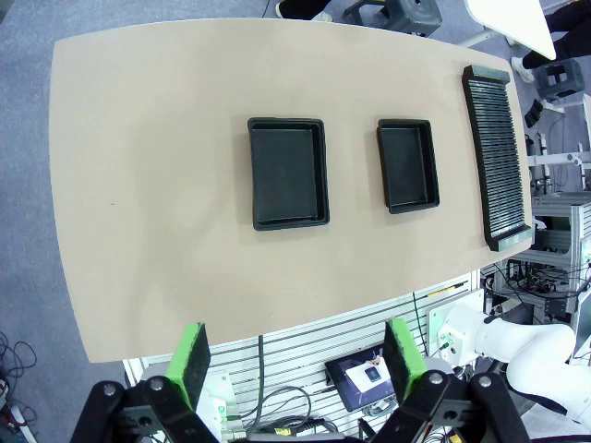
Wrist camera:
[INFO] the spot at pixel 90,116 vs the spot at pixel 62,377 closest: The spot at pixel 90,116
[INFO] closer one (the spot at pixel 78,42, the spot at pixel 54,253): The spot at pixel 78,42
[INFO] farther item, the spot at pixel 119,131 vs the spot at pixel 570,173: The spot at pixel 570,173
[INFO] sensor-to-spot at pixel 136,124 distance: 495 millimetres
